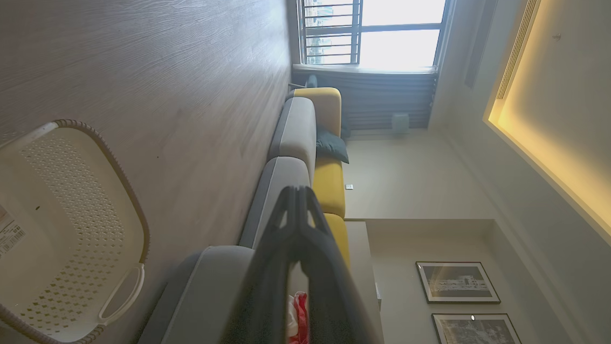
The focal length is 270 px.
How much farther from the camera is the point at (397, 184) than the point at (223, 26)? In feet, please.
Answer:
6.6 feet
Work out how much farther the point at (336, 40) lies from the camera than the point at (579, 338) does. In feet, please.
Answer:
6.5 feet
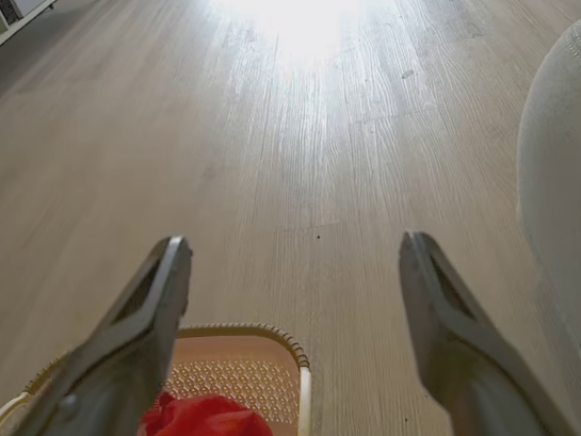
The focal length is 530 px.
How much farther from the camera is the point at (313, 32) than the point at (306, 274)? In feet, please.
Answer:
2.3 feet
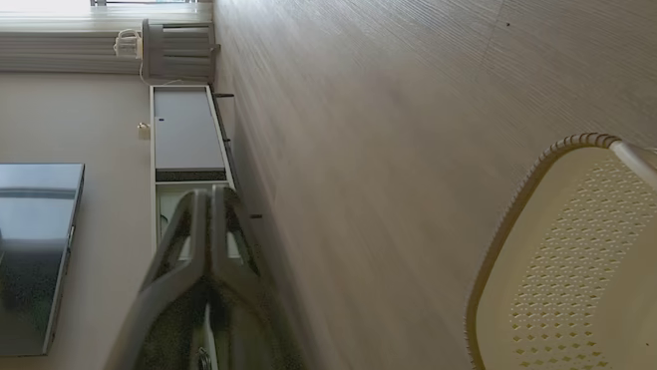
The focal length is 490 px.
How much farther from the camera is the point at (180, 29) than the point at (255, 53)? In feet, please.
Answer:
3.3 feet
